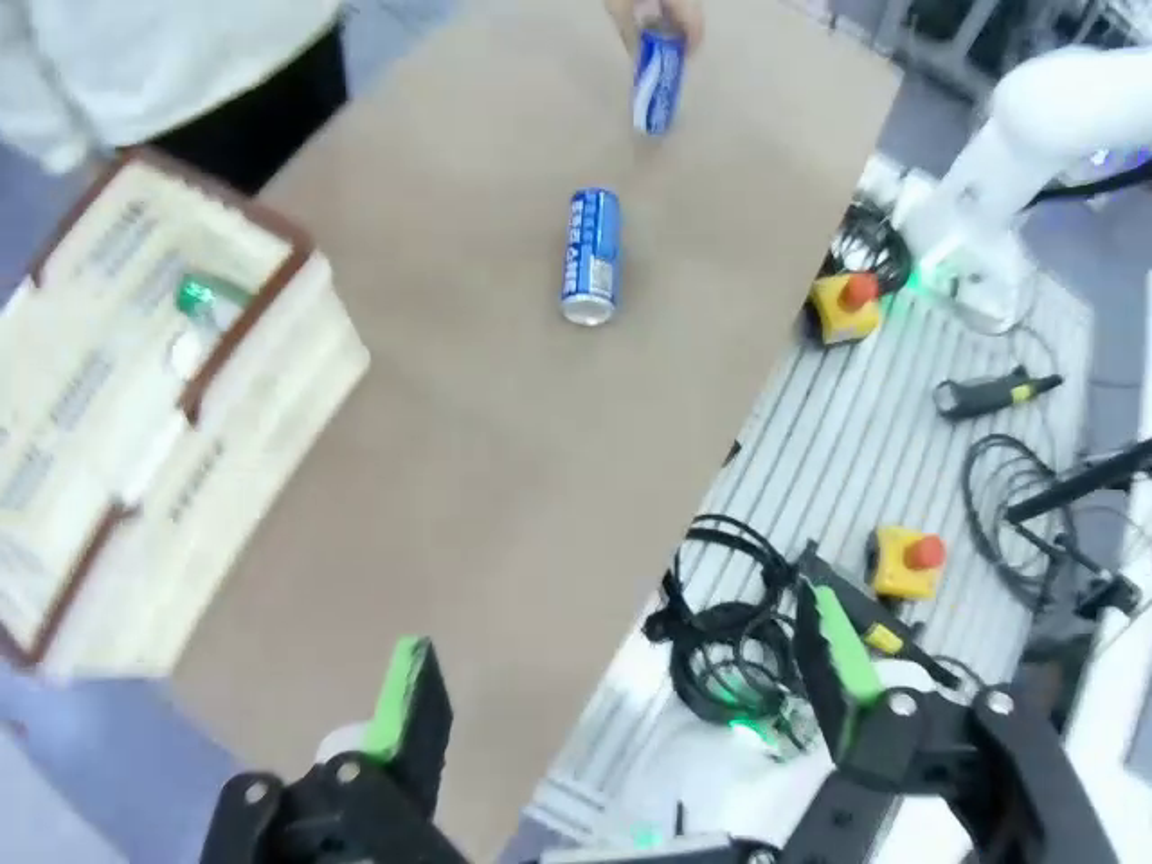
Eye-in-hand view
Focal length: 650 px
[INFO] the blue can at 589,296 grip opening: 5.0 cm
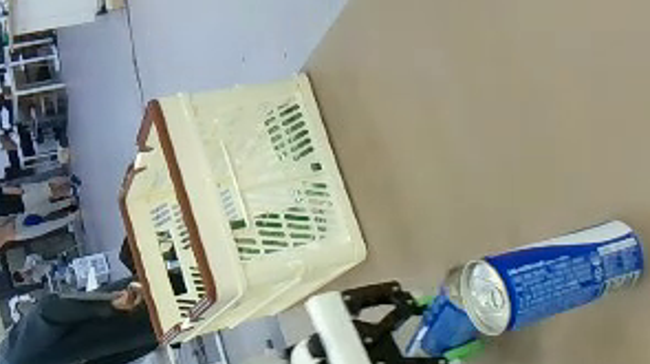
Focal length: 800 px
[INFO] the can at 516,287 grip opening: 5.1 cm
